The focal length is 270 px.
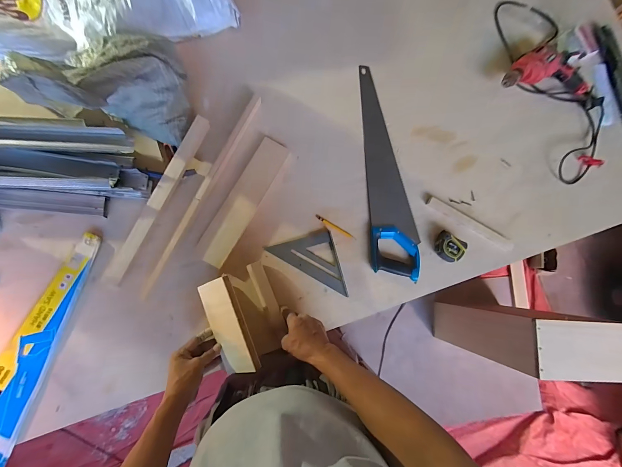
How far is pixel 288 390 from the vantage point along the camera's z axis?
45.0 centimetres

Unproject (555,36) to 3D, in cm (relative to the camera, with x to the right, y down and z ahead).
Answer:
(77.7, -62.5, 87.1)

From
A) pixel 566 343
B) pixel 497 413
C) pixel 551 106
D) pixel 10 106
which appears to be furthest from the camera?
pixel 497 413

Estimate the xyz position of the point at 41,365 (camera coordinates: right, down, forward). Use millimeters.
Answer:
(-604, 296, 614)

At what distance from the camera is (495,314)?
110.1 centimetres

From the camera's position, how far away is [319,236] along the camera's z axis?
2.386 ft

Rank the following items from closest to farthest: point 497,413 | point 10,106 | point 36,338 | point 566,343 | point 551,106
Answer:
point 36,338, point 10,106, point 551,106, point 566,343, point 497,413

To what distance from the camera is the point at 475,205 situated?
0.785 m

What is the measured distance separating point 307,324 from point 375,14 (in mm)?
991

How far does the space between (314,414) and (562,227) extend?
0.870 metres

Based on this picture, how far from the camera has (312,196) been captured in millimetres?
738

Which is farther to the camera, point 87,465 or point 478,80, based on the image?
point 87,465

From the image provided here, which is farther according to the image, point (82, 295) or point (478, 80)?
point (478, 80)

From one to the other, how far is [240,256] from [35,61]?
21.47 inches

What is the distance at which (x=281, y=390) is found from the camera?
1.447 ft

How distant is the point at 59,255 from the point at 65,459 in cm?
119.0

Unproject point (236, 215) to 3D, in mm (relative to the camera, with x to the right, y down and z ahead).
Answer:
(-193, -46, 704)

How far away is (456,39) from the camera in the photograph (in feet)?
2.736

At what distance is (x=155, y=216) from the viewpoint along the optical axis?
0.668 meters

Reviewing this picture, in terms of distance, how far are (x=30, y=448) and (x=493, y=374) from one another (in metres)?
2.203

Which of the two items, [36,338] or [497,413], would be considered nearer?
[36,338]

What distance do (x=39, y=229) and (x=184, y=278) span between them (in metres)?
0.368

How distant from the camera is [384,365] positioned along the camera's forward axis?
1.417 m
